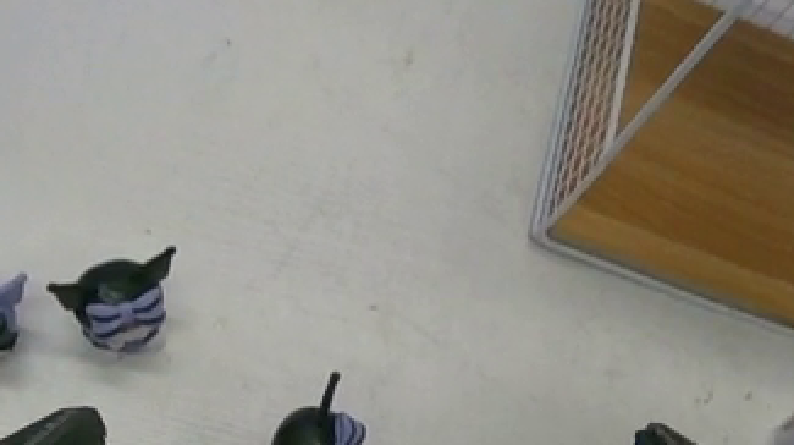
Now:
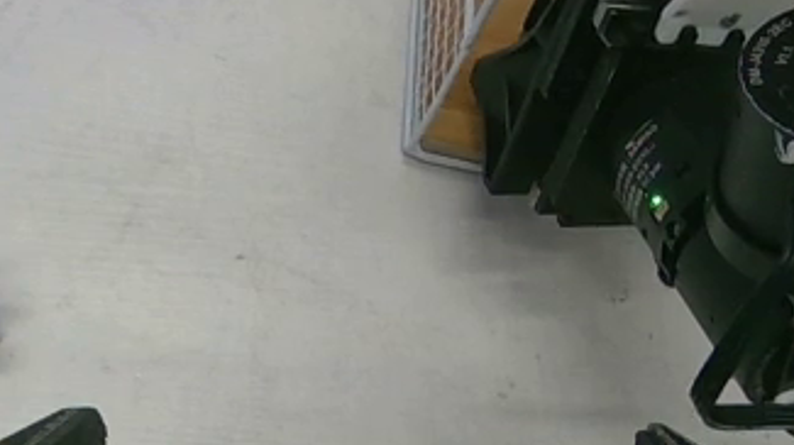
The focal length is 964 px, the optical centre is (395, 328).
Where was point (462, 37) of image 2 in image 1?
[604, 145]
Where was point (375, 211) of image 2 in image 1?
[496, 285]
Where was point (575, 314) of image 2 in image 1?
[660, 407]
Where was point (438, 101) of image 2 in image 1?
[573, 199]
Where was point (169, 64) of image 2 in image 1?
[339, 128]
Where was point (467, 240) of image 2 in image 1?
[574, 324]
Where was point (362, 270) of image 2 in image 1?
[477, 336]
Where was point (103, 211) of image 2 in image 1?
[264, 249]
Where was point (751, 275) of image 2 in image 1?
moved
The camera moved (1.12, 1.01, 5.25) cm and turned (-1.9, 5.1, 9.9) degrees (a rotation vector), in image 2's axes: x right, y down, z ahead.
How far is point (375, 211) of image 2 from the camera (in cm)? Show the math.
Same point in image 1: (496, 285)
Lens distortion: small
With the camera's turn undone = (496, 285) rotated by (1.9, -5.1, -9.9) degrees = (399, 244)
Shift in y = 244 − 211 = 33 px
Pixels from centre = 244 − 328 = -84 px
Depth = (focal length × move down − pixels from centre × move ahead) ÷ shift = (964 × 1.01 − (-84) × 5.25) ÷ 33 = (973.64 − (-441)) ÷ 33 = 1414.64 ÷ 33 = 42.9 cm
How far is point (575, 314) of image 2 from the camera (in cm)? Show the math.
Same point in image 1: (660, 407)
Lens distortion: small
With the camera's turn undone = (660, 407) rotated by (1.9, -5.1, -9.9) degrees = (576, 335)
Shift in y = 335 − 314 = 21 px
Pixels from centre = 335 − 328 = 7 px
Depth = (focal length × move down − pixels from centre × move ahead) ÷ shift = (964 × 1.01 − 7 × 5.25) ÷ 21 = (973.64 − 36.75) ÷ 21 = 936.89 ÷ 21 = 44.6 cm
